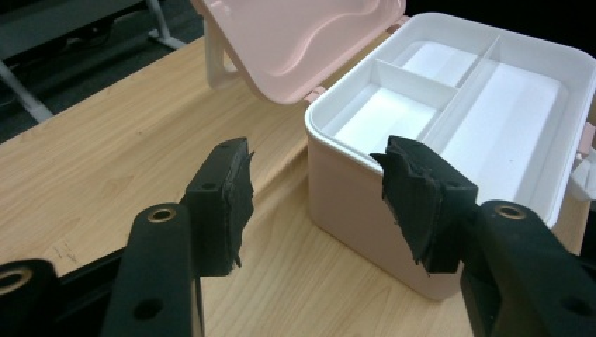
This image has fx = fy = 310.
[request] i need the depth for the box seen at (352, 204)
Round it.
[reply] 23 centimetres
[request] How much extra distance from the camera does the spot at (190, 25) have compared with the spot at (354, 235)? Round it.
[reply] 163 centimetres
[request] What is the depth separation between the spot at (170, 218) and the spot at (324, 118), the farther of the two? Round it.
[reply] 16 centimetres
